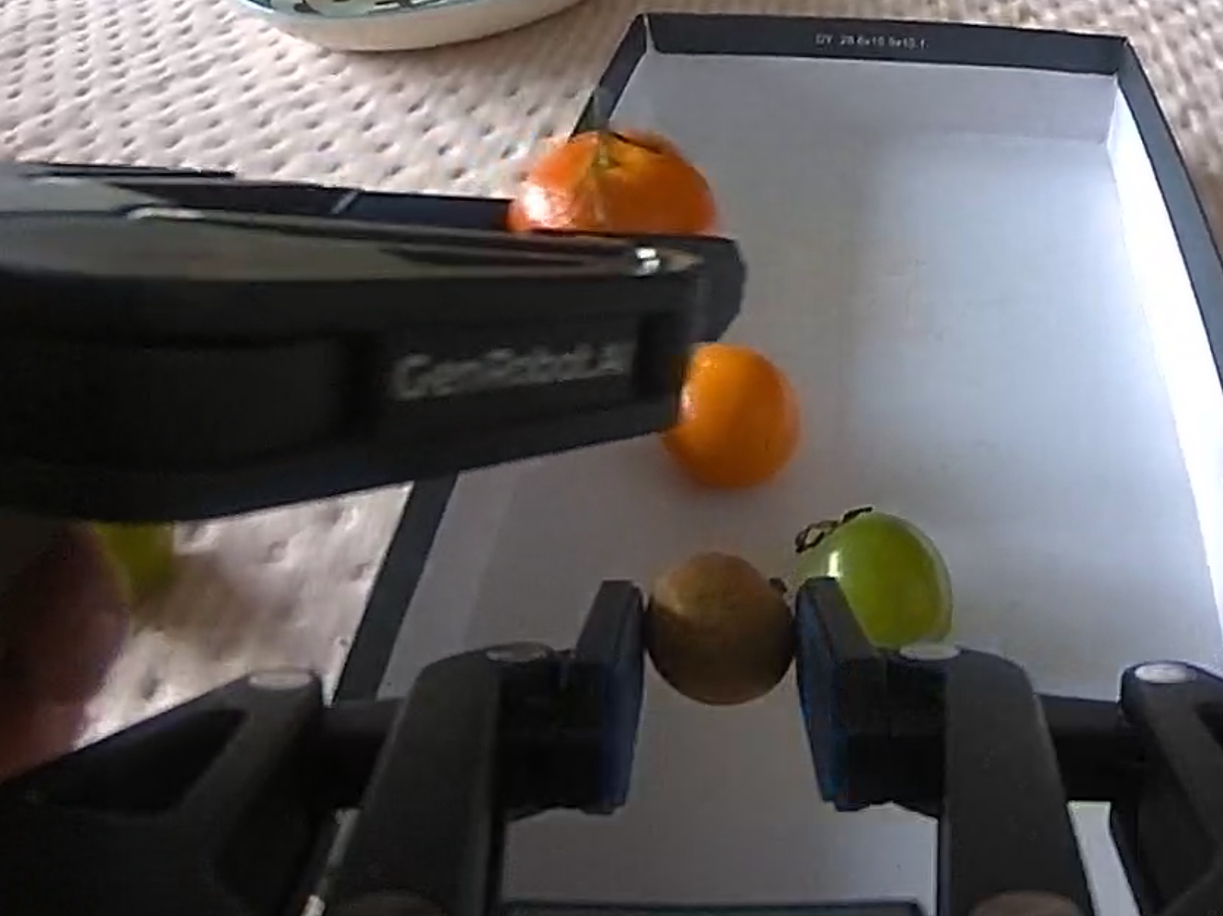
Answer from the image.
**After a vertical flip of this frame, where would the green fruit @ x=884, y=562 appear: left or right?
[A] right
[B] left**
A

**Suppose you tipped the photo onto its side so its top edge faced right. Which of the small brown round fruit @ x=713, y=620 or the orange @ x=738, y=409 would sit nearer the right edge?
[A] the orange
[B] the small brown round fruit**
A

